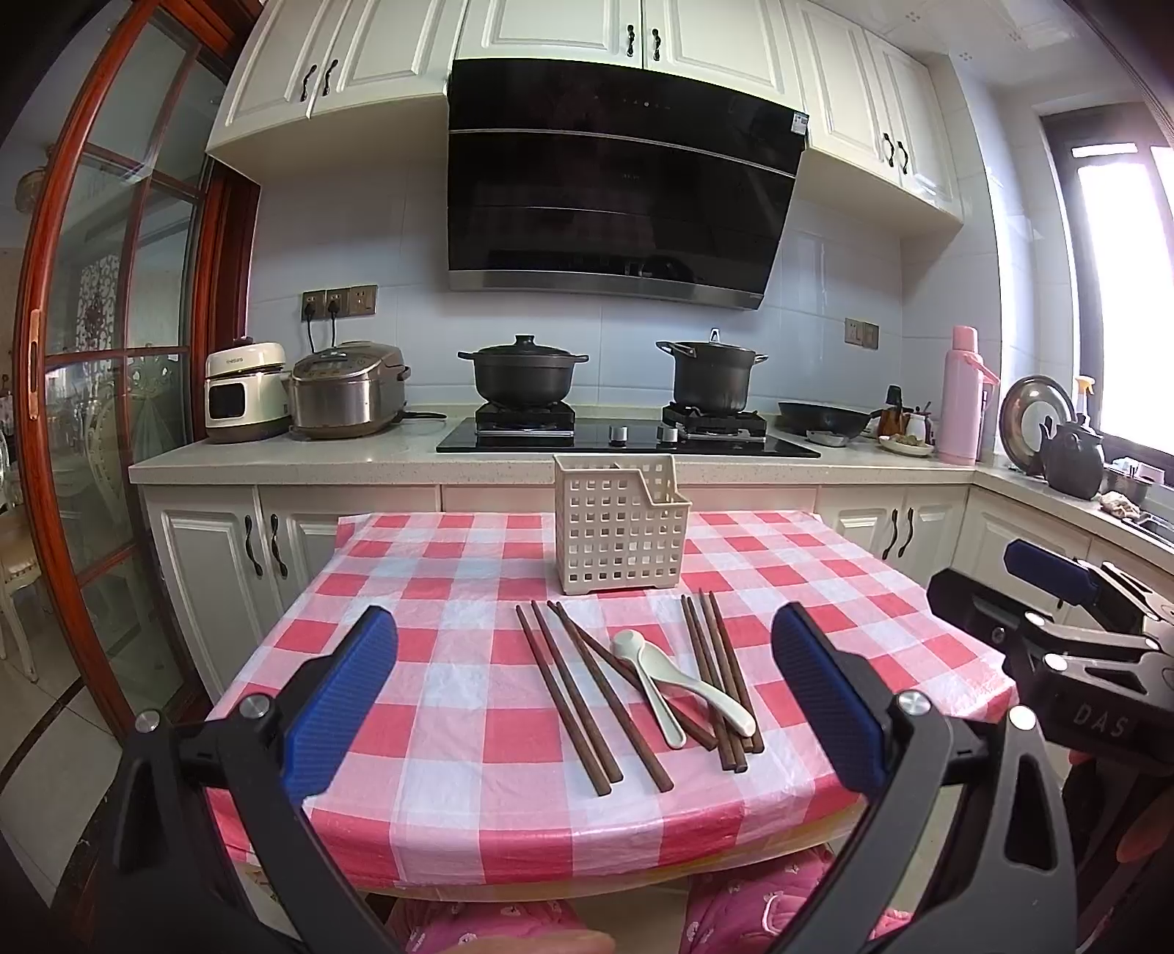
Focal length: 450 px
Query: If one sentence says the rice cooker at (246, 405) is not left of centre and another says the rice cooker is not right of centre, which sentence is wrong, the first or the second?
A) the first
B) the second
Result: A
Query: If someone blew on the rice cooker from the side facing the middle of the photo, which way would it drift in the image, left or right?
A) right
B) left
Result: B
